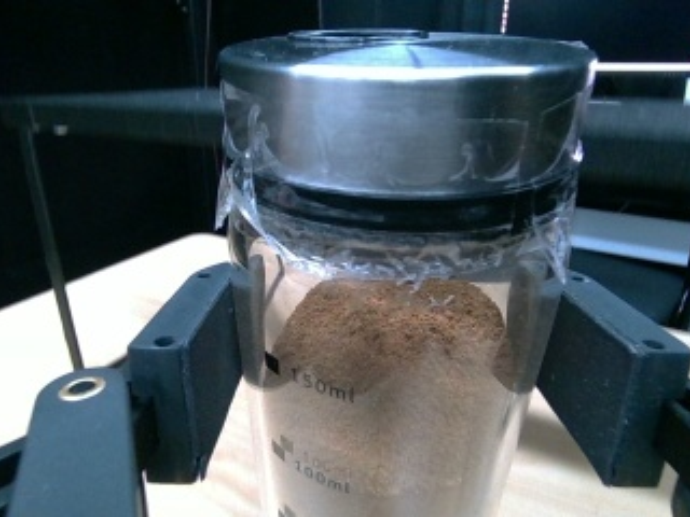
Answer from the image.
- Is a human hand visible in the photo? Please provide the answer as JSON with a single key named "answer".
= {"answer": "no"}
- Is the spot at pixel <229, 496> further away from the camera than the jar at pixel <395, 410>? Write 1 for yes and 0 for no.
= 1
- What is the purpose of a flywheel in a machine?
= A flywheel stores rotational energy and helps to keep the machine's speed steady.
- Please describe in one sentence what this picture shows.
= A dark two-jawed gripper holds a clear container with a metal lid, volume markings and a brown powdery substance inside, above a light wooden surface.
